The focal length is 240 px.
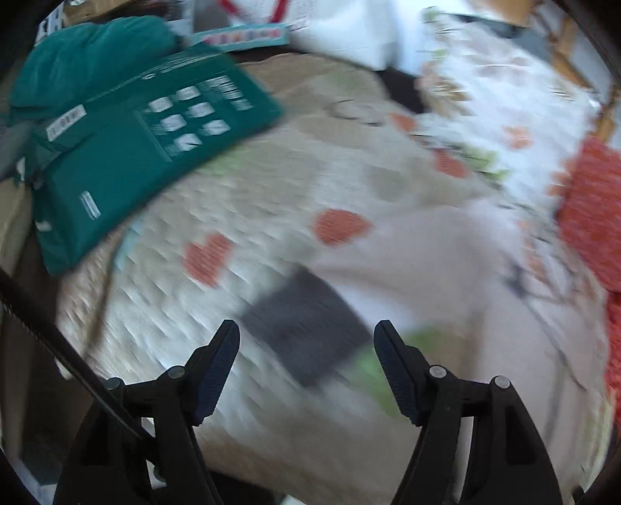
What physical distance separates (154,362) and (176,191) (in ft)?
0.525

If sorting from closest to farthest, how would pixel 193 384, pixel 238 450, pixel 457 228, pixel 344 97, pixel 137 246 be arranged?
pixel 193 384 < pixel 238 450 < pixel 137 246 < pixel 457 228 < pixel 344 97

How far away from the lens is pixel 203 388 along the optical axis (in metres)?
0.067

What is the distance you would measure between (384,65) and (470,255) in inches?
20.80

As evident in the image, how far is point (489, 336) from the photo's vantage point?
192 mm

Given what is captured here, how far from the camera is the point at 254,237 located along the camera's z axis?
0.199 meters

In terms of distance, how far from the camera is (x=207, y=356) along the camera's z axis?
8.0cm

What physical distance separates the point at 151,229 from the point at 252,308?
0.394 feet

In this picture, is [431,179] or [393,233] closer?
[393,233]

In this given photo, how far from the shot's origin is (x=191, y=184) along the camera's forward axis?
213 mm

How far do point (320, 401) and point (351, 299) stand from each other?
81 millimetres

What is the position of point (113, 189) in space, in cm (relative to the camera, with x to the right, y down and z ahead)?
(-18.4, -6.7, 16.3)

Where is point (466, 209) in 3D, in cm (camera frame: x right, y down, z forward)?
(24.6, -7.7, 30.3)

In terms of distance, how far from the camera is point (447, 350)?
17.4cm

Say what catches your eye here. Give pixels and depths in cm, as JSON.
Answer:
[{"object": "sleeve", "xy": [419, 264], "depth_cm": 22.4}, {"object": "teal box", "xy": [136, 155], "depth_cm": 17.6}]

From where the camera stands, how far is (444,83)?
33.9cm

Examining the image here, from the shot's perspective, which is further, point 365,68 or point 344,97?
point 365,68

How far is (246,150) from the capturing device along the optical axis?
25.5 centimetres
